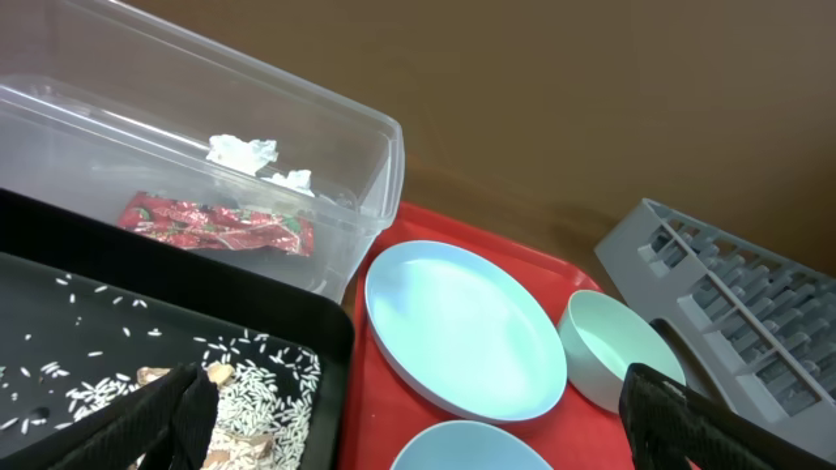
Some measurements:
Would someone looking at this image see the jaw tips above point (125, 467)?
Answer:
yes
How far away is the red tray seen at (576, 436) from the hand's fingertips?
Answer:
0.290 metres
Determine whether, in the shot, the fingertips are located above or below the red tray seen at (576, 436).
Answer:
above
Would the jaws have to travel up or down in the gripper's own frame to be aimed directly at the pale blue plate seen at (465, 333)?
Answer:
down
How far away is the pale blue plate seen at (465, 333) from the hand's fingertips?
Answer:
0.276 metres
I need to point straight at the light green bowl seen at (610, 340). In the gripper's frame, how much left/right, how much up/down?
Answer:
0.197 metres to the right / 0.213 metres down
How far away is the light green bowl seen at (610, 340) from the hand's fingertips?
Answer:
0.396 metres
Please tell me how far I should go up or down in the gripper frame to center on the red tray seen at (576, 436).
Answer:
0.212 metres down
